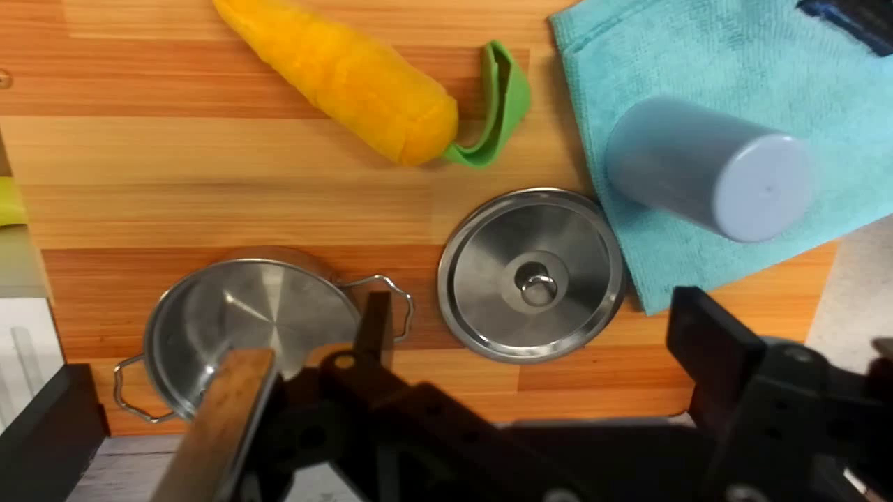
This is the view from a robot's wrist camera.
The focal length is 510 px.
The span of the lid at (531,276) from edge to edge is 9.2 cm.
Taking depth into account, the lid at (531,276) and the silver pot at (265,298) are 13.1 cm apart.
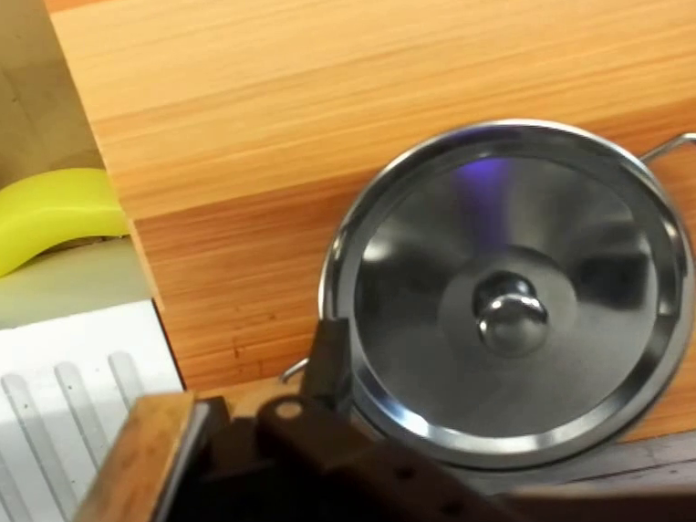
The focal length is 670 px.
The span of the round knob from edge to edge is 1.9 cm.
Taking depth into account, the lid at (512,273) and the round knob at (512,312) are 1.1 cm apart.
